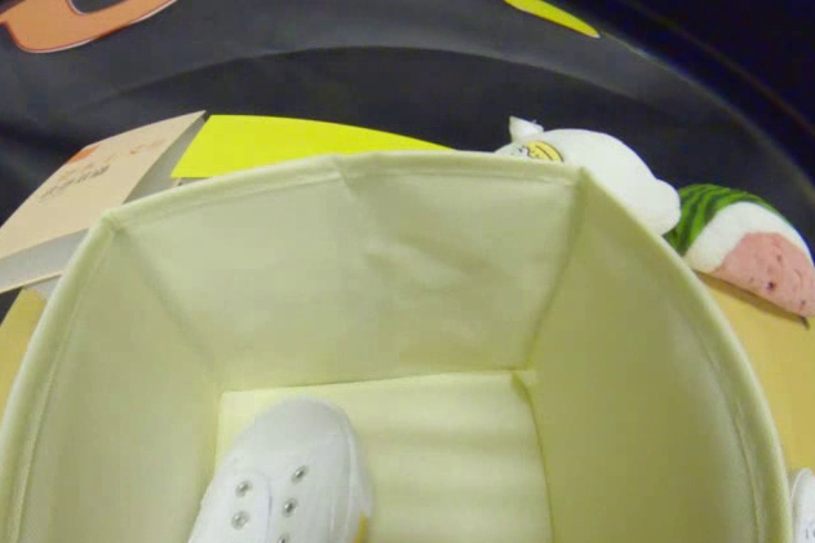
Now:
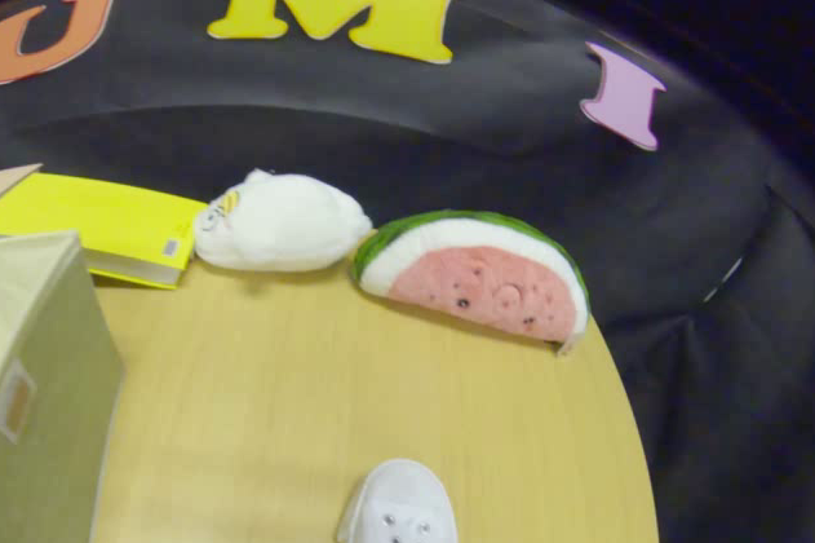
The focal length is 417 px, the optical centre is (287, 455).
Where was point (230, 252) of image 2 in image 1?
hidden
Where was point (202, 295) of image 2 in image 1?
hidden
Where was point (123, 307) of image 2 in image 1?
hidden
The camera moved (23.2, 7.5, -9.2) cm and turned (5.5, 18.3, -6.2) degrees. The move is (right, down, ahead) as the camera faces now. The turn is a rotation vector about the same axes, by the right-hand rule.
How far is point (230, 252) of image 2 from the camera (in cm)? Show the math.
Same point in image 1: hidden, so can't triangulate
Estimated depth ~ 39.6 cm
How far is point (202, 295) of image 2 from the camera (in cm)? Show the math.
Same point in image 1: hidden, so can't triangulate
Estimated depth ~ 43.3 cm
